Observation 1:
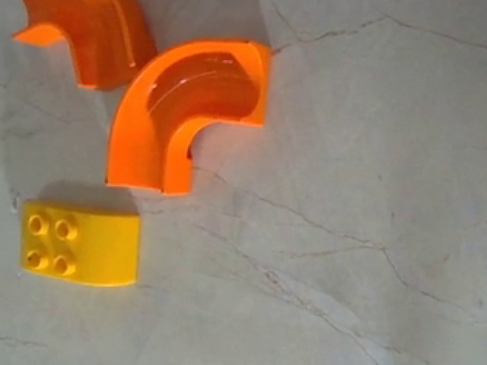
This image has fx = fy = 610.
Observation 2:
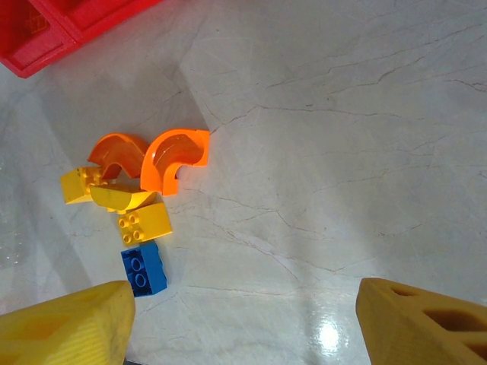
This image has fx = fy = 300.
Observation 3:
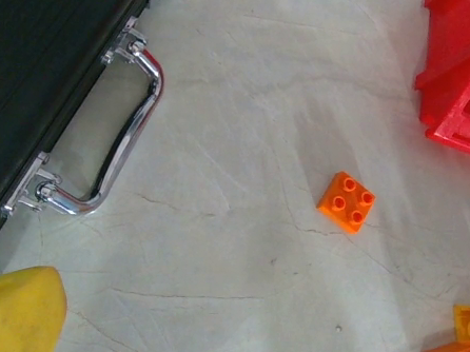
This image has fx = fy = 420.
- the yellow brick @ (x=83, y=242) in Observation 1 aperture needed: 3.4 cm
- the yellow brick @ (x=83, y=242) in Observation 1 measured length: 5.7 cm
